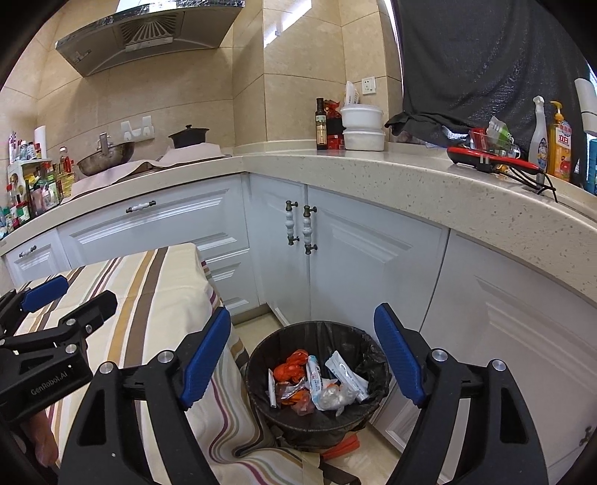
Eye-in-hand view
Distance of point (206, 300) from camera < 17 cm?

No

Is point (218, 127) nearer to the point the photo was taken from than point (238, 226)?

No

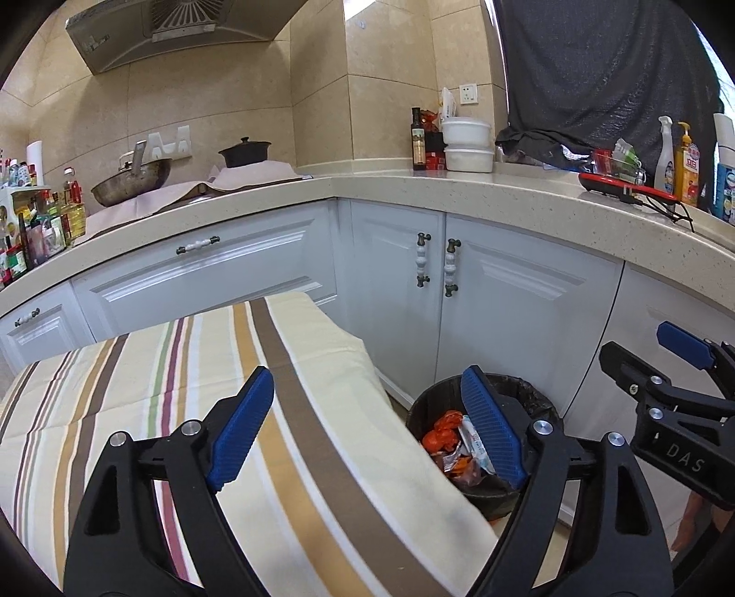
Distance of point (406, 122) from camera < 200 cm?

Yes

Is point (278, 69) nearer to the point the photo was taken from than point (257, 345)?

No

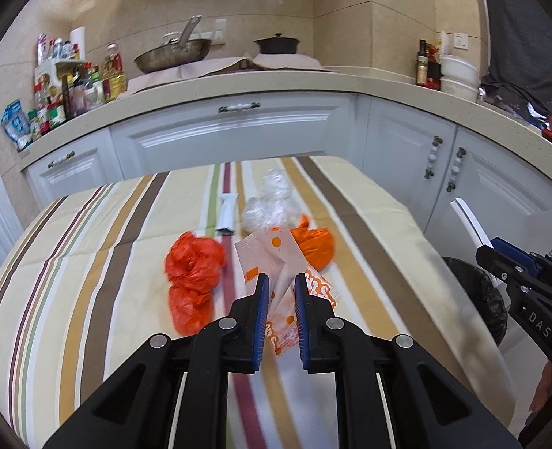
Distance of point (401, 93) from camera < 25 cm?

No

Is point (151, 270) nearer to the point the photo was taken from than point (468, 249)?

Yes

